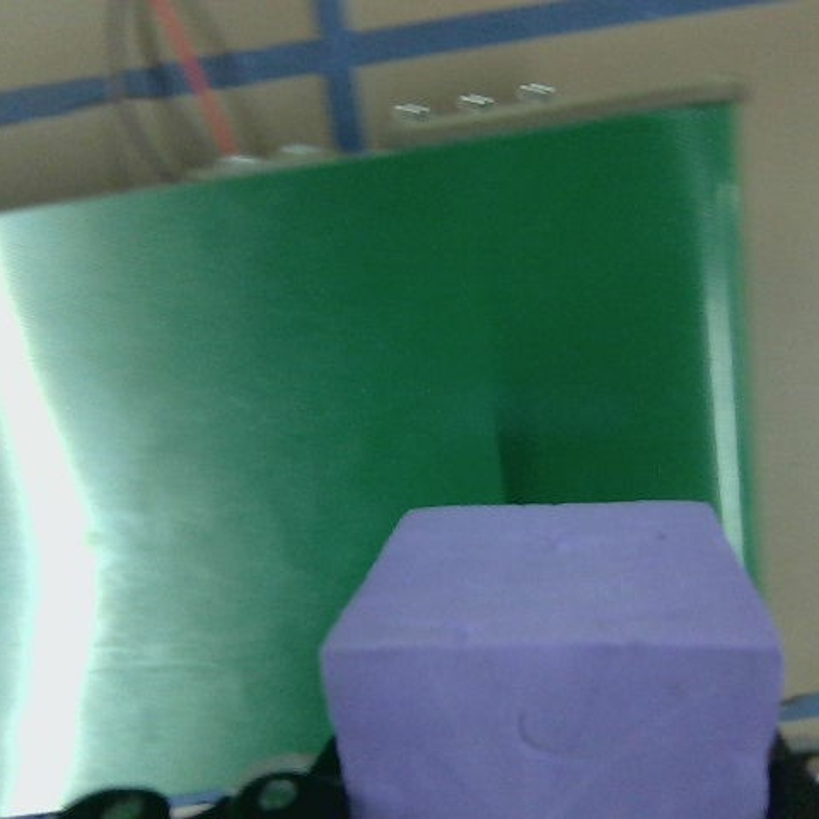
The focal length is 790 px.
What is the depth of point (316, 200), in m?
0.176
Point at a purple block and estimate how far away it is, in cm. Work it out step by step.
Pixel: (553, 667)
Edge pixels: (321, 660), (782, 660)
Size in the image = 782 - 321 = 461 px
Actual size ≈ 6.4 cm
Depth = focal length × actual size / size in the image = 790 × 6.4 / 461 = 11.0 cm
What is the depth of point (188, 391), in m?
0.185
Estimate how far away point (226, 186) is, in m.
0.176
